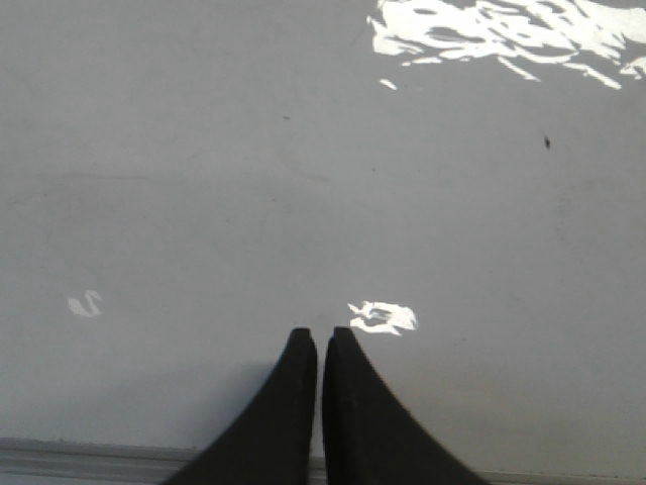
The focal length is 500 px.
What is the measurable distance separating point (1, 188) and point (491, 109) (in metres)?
0.152

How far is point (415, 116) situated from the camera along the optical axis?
0.155 meters

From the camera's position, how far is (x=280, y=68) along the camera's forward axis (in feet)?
0.516

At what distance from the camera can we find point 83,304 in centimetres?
14.8

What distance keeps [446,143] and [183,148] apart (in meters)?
0.082

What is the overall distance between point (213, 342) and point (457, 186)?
8.7 cm

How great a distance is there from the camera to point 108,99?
0.156 m

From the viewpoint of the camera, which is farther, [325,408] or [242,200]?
[242,200]

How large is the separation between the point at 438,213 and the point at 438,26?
60mm

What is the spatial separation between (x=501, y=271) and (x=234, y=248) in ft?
0.265

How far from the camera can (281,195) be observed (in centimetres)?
15.3

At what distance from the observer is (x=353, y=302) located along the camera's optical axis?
15.0 cm

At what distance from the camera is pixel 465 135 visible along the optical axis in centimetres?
15.5

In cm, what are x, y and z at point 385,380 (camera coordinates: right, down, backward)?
(1.8, 4.7, -14.7)

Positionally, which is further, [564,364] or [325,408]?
[564,364]

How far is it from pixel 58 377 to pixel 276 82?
0.108 m

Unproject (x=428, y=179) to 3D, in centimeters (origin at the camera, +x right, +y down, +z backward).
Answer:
(3.2, -1.3, -15.3)

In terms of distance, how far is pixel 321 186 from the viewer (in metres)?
0.153

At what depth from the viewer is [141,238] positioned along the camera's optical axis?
152 millimetres

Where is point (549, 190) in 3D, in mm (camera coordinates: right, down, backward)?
(69, -10, -152)

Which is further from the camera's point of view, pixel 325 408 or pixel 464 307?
pixel 464 307
